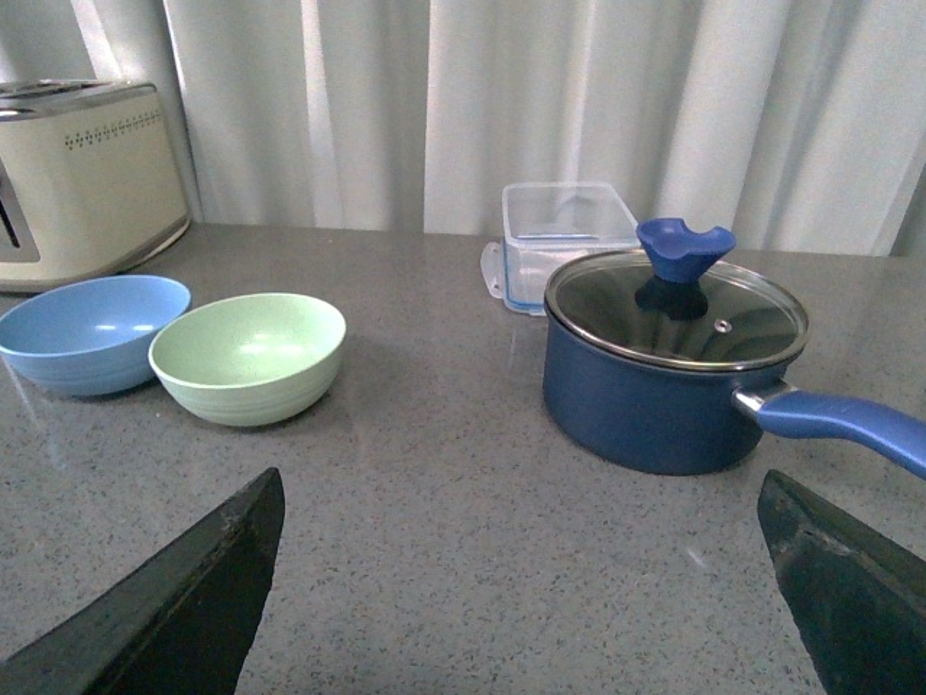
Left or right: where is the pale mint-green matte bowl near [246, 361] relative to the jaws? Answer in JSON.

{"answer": "left"}

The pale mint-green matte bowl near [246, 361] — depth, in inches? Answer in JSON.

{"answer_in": 18.3}

